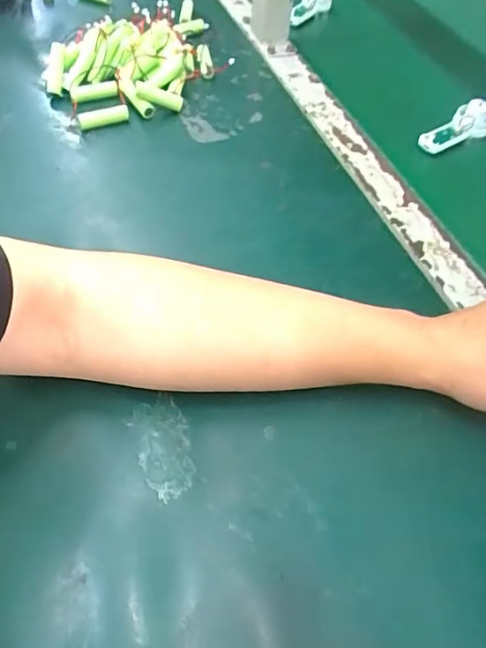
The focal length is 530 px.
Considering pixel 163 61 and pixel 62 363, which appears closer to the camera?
pixel 62 363

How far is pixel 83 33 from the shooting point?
0.59 metres

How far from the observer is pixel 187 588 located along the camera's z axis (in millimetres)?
283

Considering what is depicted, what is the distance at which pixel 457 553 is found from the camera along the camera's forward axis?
297 millimetres

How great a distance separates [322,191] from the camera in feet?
1.63

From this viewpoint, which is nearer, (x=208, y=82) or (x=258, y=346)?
(x=258, y=346)

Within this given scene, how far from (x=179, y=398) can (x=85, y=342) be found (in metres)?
0.07

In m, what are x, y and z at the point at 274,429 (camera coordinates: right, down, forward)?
(0.021, 0.070, 0.345)

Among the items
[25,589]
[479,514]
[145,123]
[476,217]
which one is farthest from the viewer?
[476,217]

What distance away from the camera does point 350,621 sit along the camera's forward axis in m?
0.28

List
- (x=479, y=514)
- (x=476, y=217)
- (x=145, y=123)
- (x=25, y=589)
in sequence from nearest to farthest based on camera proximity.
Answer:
(x=25, y=589)
(x=479, y=514)
(x=145, y=123)
(x=476, y=217)

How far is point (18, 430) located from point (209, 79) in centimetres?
44.2

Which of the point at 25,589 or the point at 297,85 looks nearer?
the point at 25,589

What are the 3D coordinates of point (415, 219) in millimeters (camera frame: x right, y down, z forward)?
(156, -93, 488)

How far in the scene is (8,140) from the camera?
1.683 ft

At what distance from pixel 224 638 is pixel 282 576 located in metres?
0.04

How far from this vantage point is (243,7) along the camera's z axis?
0.74 meters

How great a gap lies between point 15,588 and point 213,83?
53.0cm

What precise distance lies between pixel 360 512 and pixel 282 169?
334 millimetres

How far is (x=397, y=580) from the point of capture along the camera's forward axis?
0.29m

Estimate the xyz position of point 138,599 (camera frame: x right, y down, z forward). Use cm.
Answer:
(-5.7, 15.0, 27.8)

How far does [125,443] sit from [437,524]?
19.4 cm

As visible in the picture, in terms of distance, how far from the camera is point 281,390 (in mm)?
354
